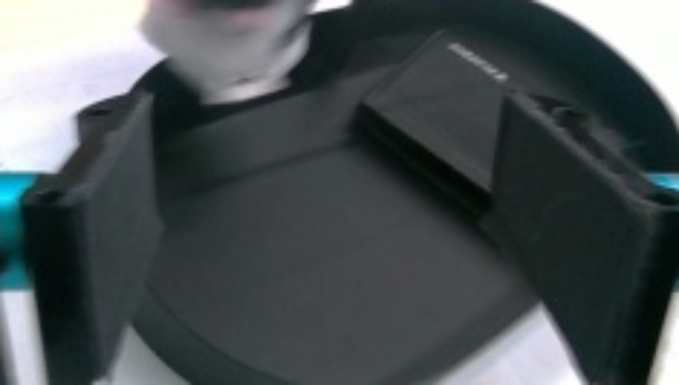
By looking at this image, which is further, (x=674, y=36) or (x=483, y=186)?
(x=674, y=36)

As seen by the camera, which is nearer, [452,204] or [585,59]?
[452,204]

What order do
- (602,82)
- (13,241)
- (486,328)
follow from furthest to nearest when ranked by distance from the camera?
(602,82), (486,328), (13,241)

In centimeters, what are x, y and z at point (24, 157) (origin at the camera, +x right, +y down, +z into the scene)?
(-11.7, -1.3, 22.2)

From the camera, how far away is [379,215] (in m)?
0.266

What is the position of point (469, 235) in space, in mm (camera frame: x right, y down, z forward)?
(54, 18, 277)

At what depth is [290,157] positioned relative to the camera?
268 millimetres

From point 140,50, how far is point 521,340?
20.1cm

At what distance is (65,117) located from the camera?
0.239 m

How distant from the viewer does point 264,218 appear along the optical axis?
24.4 centimetres

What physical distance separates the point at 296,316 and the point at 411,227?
2.77 inches

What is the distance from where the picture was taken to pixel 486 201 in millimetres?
278

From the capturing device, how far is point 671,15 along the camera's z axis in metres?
0.491

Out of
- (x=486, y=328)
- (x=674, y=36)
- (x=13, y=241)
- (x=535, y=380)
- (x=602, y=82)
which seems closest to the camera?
(x=13, y=241)

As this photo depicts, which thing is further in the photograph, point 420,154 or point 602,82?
point 602,82

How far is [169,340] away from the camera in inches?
7.35

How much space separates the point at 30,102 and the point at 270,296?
0.402ft

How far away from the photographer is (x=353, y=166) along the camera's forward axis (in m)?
0.279

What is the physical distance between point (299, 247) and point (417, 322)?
5.1cm

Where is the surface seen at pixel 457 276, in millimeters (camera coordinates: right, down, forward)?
(46, 33, 261)

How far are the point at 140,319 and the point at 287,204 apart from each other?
79 mm

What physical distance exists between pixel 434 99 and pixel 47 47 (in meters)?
0.179

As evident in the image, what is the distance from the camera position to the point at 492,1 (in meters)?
0.359
